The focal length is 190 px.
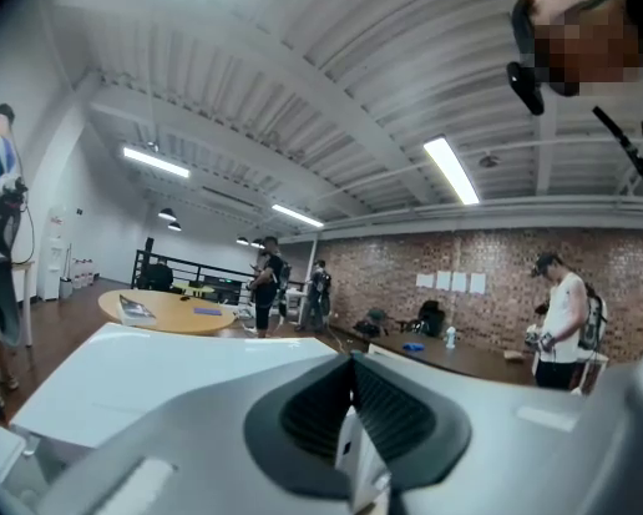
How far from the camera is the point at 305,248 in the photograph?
5.25 meters

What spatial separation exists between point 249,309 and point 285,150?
3.37 m

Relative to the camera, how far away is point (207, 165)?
3.32 metres

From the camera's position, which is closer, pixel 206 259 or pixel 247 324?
pixel 247 324

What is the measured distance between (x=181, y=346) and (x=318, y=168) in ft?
10.29

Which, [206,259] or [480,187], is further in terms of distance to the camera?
[206,259]

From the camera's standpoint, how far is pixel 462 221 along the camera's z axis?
2.49 metres

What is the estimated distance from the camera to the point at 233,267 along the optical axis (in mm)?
4661

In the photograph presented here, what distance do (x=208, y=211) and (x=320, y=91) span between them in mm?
4324

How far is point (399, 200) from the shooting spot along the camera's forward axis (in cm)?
333.2

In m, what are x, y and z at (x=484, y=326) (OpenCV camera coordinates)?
(2.212, 0.949, 1.933)

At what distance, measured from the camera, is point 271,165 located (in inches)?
104.46

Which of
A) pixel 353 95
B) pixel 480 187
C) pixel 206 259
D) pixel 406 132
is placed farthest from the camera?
pixel 206 259

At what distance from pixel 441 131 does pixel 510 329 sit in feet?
8.59

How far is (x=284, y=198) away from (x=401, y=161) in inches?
118.80

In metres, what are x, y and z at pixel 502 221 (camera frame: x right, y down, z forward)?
(2.618, -0.557, 1.996)

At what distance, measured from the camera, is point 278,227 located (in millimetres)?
5189

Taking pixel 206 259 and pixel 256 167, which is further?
pixel 206 259

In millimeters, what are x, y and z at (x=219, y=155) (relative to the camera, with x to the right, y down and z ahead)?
(-1818, -1790, 2946)

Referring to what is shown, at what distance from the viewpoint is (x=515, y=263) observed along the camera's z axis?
1.78 metres

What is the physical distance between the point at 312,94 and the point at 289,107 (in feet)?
2.11

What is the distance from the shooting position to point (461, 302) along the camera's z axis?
2262 mm

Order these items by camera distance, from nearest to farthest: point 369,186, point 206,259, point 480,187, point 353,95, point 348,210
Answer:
point 353,95
point 480,187
point 369,186
point 348,210
point 206,259
